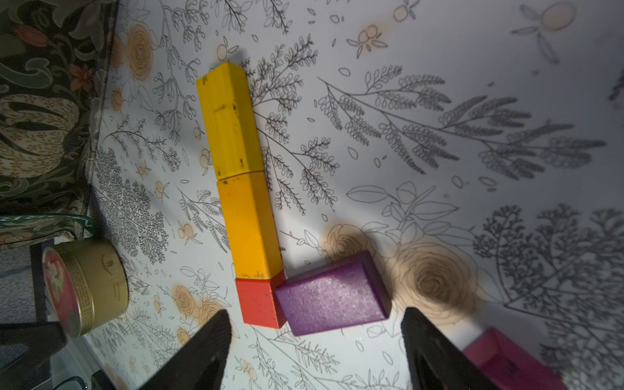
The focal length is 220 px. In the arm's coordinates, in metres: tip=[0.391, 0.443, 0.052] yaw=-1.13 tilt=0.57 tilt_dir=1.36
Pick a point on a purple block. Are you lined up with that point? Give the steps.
Purple block: at (334, 296)
Where the gripper would land: (333, 297)
Offset right in the picture ~ 0.000 m
Offset up in the picture ~ 0.001 m
Picture right, in the arm's axes = (cos(yaw), sin(yaw)) = (cos(-1.13), sin(-1.13)) = (0.427, -0.904)
Picture up, in the arm's axes = (-sin(yaw), cos(yaw)) = (0.904, 0.427)
Move = offset right * picture right + offset up * picture up = 0.000 * (0.427, -0.904) + 0.001 * (0.904, 0.427) = (0.001, 0.000) m
Goal = tip + move = (0.391, 0.443) + (0.001, 0.000) = (0.392, 0.443) m
Distance to move = sqrt(0.001**2 + 0.000**2) = 0.001 m
Lined up (within 0.02 m)? 0.001 < 0.02, so yes
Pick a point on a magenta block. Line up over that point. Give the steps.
Magenta block: at (506, 361)
Where the gripper would land: (333, 297)
Offset right in the picture ~ 0.071 m
Offset up in the picture ~ -0.005 m
Picture right, in the arm's axes = (cos(yaw), sin(yaw)) = (cos(-1.13), sin(-1.13)) = (0.427, -0.904)
Picture up, in the arm's axes = (-sin(yaw), cos(yaw)) = (0.904, 0.427)
Move = offset right * picture right + offset up * picture up = 0.071 * (0.427, -0.904) + (-0.005) * (0.904, 0.427) = (0.026, -0.066) m
Goal = tip + move = (0.391, 0.443) + (0.026, -0.066) = (0.417, 0.377) m
Distance to move = sqrt(0.026**2 + (-0.066)**2) = 0.071 m
Lined up before moving (within 0.02 m)? 0.071 >= 0.02, so no
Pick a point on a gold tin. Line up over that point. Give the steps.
Gold tin: at (84, 287)
Where the gripper would land: (333, 297)
Offset right in the picture ~ -0.262 m
Offset up in the picture ~ -0.052 m (measured in the arm's xy plane; from this camera angle, the point appears above the landing spot)
Picture right, in the arm's axes = (cos(yaw), sin(yaw)) = (cos(-1.13), sin(-1.13)) = (0.427, -0.904)
Picture up, in the arm's axes = (-sin(yaw), cos(yaw)) = (0.904, 0.427)
Move = offset right * picture right + offset up * picture up = -0.262 * (0.427, -0.904) + (-0.052) * (0.904, 0.427) = (-0.159, 0.215) m
Goal = tip + move = (0.391, 0.443) + (-0.159, 0.215) = (0.232, 0.658) m
Distance to move = sqrt((-0.159)**2 + 0.215**2) = 0.267 m
Lined up before moving (within 0.02 m)? 0.267 >= 0.02, so no
